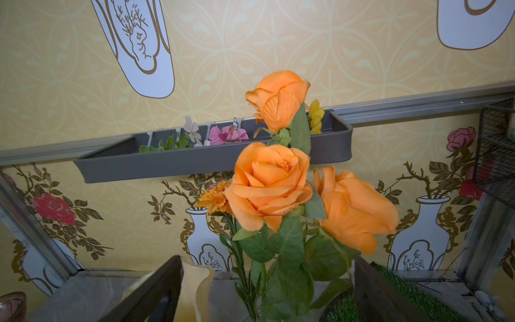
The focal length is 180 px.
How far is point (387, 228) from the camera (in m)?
0.136
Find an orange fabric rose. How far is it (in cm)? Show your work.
Pixel: (269, 189)
Edges: (229, 186), (312, 188)
Size in pixels = √((312 - 229)² + (188 - 186)²) = 83 px
Actual size ≈ 6.4 cm
Distance from the camera = focal length · actual size / size in pixels = 180 · 6.4 / 83 = 13.9 cm
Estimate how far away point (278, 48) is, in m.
0.321
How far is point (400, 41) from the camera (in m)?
0.296
